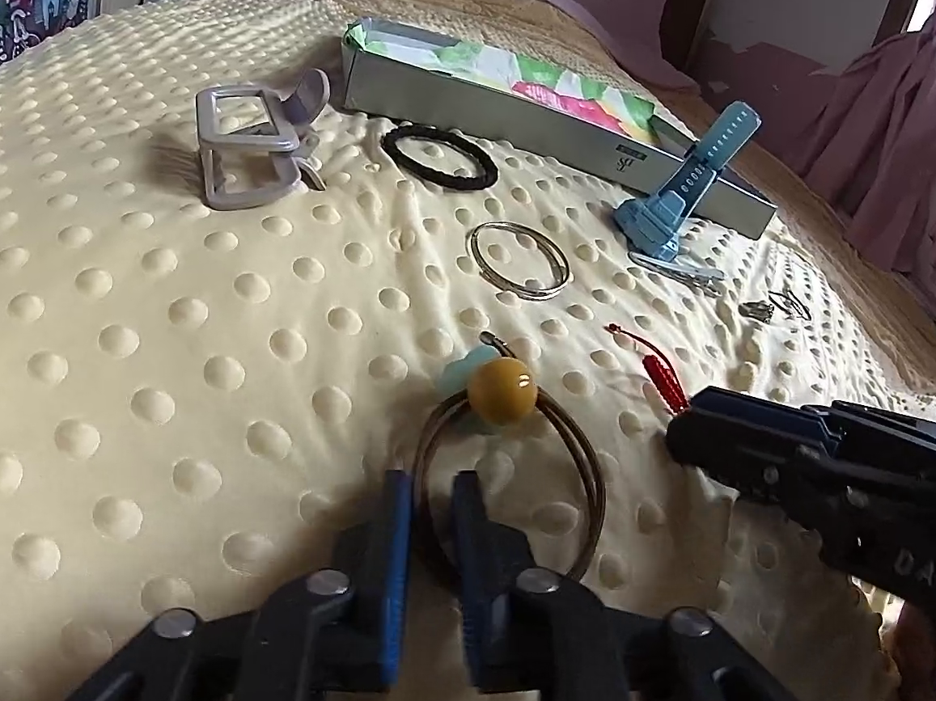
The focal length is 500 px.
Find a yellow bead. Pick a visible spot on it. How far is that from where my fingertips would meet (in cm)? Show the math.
Where the fingertips would meet: at (428, 489), depth ≈ 13.1 cm
Yellow bead: at (501, 389), depth ≈ 12.4 cm
Forward = object depth - fingertip depth = 12.4 - 13.1 = -0.7 cm
Right of the fingertips ≈ 1.9 cm
Down from the fingertips ≈ -2.7 cm
Total distance = sqrt(forward^2 + right^2 + down^2) = sqrt((-0.7)^2 + 1.9^2 + (-2.7)^2) = 3.4 cm
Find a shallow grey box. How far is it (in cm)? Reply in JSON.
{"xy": [385, 86], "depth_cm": 25.0}
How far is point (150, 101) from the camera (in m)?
0.21
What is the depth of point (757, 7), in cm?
113.3
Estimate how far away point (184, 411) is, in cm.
11.4
